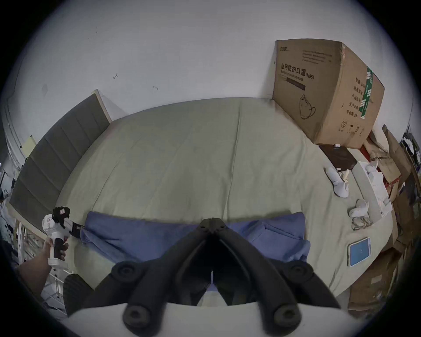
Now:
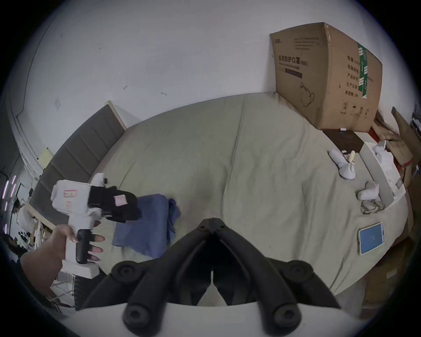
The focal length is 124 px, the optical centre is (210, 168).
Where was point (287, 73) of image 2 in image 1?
[288, 82]
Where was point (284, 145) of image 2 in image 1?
[283, 158]
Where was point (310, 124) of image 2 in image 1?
[307, 137]
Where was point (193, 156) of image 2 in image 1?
[186, 163]
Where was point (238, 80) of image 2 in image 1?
[235, 82]
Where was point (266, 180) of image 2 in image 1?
[266, 197]
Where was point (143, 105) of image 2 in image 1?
[132, 98]
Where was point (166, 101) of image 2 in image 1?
[157, 96]
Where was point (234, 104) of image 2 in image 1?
[230, 107]
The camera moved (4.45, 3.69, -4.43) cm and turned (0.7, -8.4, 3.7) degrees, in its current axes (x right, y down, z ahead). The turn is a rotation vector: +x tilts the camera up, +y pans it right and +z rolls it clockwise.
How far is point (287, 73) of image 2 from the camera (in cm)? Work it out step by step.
Match in image 1: (288, 82)
Lens distortion: too large to triangulate
Estimated depth ≈ 52.8 cm
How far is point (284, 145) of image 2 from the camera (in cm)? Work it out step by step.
Match in image 1: (283, 158)
Lens distortion: too large to triangulate
Estimated depth ≈ 39.7 cm
